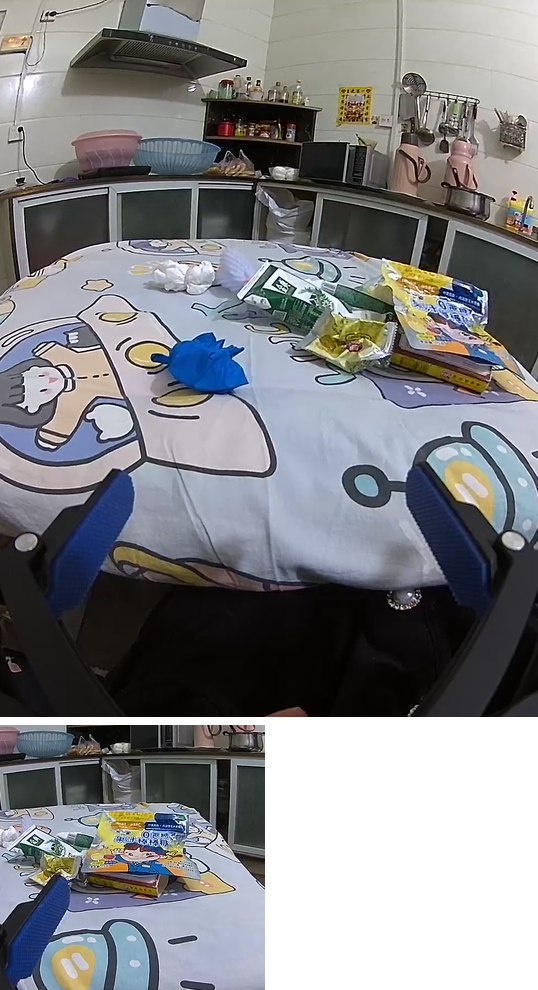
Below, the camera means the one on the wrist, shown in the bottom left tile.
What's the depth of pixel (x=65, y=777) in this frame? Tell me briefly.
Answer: Approximately 1.87 m.
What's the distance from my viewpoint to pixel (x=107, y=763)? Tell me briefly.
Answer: The depth is 2.01 m.
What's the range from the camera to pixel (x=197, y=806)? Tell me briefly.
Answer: That's 1.60 m.
